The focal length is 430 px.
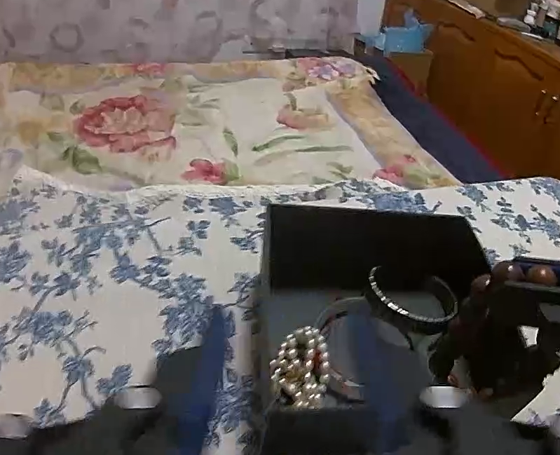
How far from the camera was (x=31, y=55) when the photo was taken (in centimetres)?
161.6

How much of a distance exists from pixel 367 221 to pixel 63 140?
0.85 meters

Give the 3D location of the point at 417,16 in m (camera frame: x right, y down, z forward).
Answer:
(0.656, -1.007, 1.815)

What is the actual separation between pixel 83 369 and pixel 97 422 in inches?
6.28

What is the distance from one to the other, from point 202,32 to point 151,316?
6.241 ft

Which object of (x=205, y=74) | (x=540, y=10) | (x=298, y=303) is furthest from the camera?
(x=540, y=10)

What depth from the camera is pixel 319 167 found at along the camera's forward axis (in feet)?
2.96

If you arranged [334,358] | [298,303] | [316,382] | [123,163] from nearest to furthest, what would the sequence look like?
1. [316,382]
2. [334,358]
3. [298,303]
4. [123,163]

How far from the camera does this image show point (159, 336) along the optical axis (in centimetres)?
23.6

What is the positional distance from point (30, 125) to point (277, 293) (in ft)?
3.00

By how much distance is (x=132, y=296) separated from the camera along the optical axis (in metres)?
0.26

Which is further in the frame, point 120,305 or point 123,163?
point 123,163

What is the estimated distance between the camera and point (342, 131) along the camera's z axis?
1.03 metres

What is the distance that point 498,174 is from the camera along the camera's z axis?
96.2 cm

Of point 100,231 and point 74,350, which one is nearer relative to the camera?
point 74,350

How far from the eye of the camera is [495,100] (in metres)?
1.49

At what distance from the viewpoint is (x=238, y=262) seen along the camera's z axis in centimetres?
28.8

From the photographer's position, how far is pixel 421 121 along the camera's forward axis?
1.13 m

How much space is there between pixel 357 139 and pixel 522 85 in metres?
0.84

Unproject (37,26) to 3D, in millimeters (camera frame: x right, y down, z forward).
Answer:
(-1088, -875, 1546)

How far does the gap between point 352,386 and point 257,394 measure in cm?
5.1

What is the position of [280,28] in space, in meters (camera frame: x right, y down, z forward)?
(-0.004, -0.971, 1.953)

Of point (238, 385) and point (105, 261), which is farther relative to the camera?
point (105, 261)
